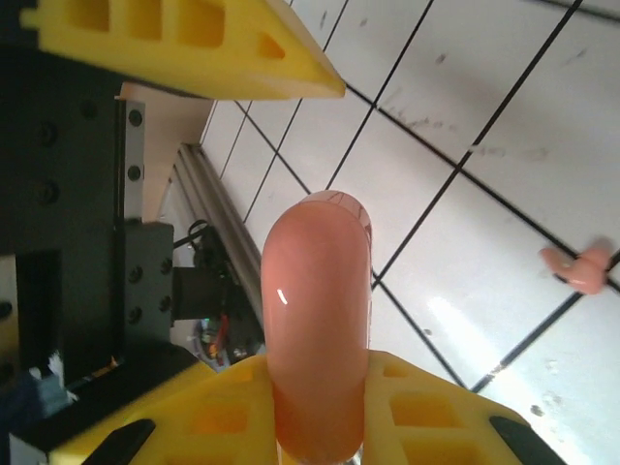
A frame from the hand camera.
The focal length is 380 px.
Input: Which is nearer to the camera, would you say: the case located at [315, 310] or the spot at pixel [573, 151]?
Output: the case located at [315, 310]
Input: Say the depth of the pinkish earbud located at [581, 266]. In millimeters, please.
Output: 180 mm
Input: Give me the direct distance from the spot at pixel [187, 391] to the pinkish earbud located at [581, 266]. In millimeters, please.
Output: 187 mm
